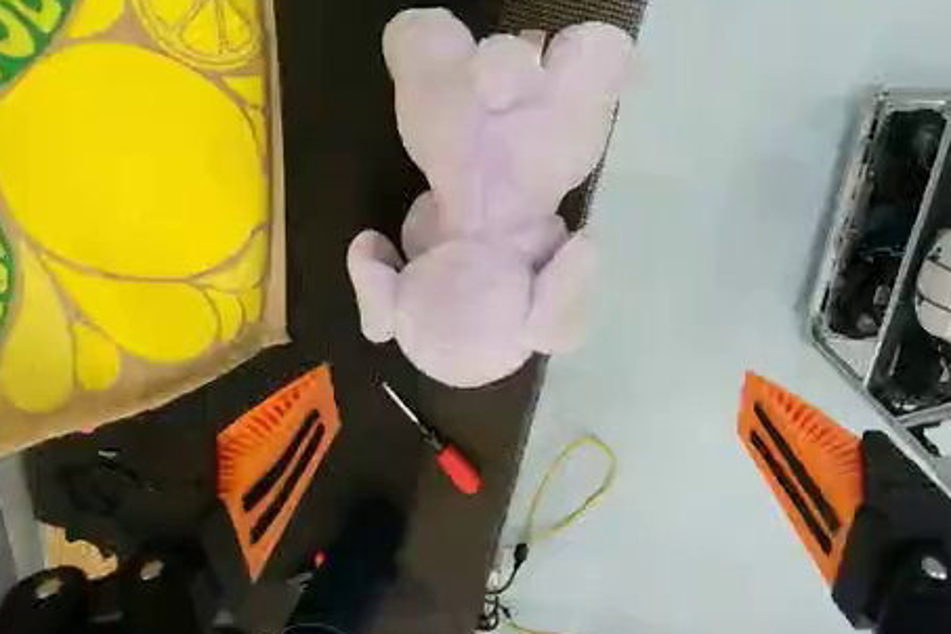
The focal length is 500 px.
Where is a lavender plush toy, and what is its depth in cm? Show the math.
Location: (502, 120)
Edges: (452, 385), (509, 37)
Size in pixels = √((509 - 452)² + (385 - 37)²) = 353 px
Physical size ≈ 23.0 cm
Depth = focal length × physical size / size in pixels = 500 × 23.0 / 353 = 32.6 cm
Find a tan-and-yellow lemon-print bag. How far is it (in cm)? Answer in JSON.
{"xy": [64, 122], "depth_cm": 31.8}
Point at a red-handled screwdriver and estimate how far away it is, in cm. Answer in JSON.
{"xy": [450, 458], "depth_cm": 57.4}
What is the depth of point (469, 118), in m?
0.33
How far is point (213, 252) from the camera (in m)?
0.42
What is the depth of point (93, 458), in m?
0.62
